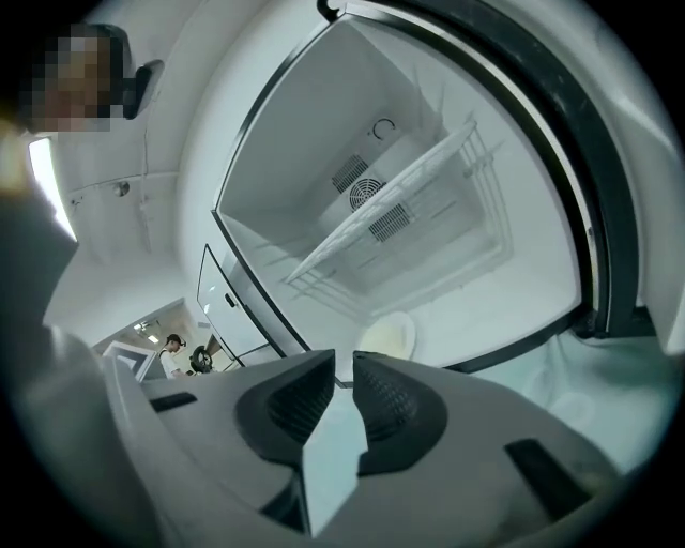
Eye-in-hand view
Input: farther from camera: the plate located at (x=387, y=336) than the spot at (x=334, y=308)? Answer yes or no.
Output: No.
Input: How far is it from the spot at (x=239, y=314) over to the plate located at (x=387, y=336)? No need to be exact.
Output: 123 centimetres.
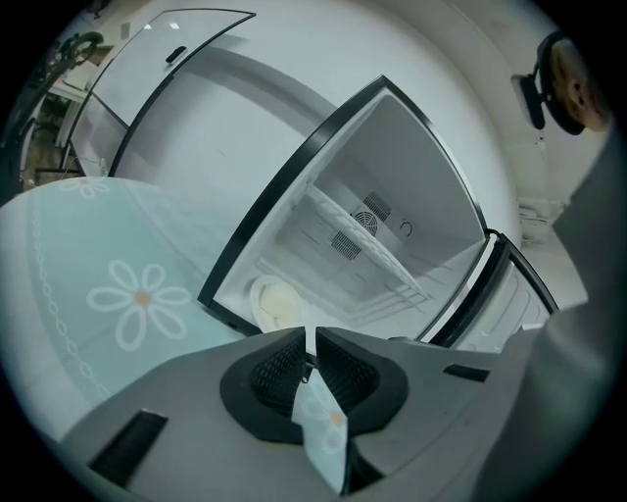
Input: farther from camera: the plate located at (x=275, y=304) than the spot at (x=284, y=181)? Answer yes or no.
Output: Yes.
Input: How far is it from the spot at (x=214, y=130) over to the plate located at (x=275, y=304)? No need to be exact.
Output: 95 centimetres.
